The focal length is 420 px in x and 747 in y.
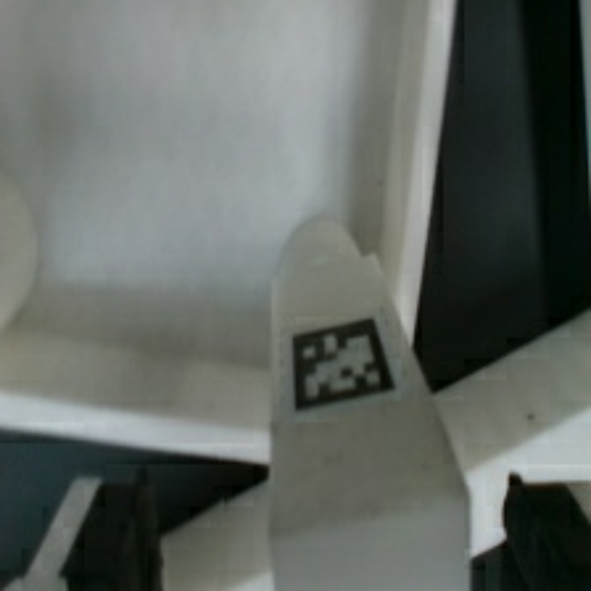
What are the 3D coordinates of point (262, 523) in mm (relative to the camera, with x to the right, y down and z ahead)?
(-14, 51, 162)

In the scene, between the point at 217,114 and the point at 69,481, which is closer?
the point at 217,114

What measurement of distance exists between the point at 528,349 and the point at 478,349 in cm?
1.9

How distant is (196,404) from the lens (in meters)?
0.144

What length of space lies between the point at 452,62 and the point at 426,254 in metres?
0.039

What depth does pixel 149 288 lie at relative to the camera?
15.1cm

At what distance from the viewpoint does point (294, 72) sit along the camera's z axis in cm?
13.9

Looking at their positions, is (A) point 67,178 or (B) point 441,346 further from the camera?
(B) point 441,346

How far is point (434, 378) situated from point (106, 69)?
0.440 ft

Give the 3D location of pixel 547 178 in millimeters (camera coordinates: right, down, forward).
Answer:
(89, -23, 151)

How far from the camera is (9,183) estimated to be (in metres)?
0.142

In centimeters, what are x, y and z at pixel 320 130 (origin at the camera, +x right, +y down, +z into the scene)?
(0.7, -3.1, 14.3)

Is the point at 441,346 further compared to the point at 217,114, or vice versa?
the point at 441,346

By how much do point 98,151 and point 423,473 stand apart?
0.122m

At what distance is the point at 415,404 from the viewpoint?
78 millimetres

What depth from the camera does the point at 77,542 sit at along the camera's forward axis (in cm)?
7.0

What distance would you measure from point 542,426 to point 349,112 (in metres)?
0.088

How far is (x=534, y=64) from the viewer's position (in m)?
0.143

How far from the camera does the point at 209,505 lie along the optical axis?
0.570 ft

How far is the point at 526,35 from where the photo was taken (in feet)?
0.461

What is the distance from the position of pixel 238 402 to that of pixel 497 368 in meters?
0.100
